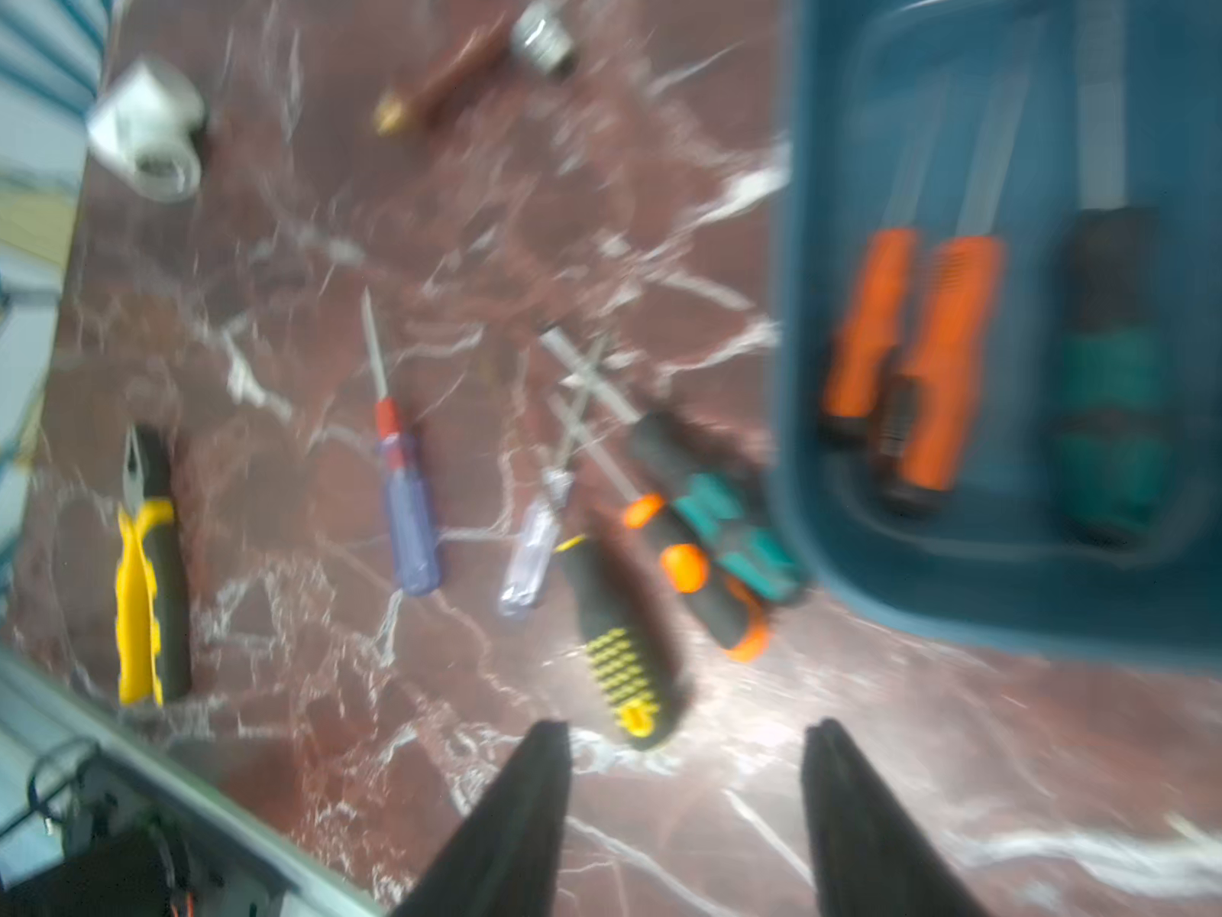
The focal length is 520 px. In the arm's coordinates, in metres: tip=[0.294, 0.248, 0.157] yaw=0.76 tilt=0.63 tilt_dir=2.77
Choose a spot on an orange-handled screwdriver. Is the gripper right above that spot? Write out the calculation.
Orange-handled screwdriver: at (723, 606)
Spot straight below the gripper: (779, 606)
Offset right in the picture ≈ -0.021 m
Offset up in the picture ≈ 0.003 m
Picture right, in the arm's axes = (cos(yaw), sin(yaw)) = (cos(0.76), sin(0.76)) = (0.725, 0.689)
Picture up, in the arm's axes = (-sin(yaw), cos(yaw)) = (-0.689, 0.725)
Move = offset right × picture right + offset up × picture up = -0.021 × (0.725, 0.689) + 0.003 × (-0.689, 0.725) = (-0.017, -0.012) m
New position = tip + move = (0.294, 0.248) + (-0.017, -0.012) = (0.277, 0.236) m
Distance to move = √((-0.017)² + (-0.012)²) = 0.021 m
Lined up (within 0.02 m)? 0.021 ≥ 0.02, so no
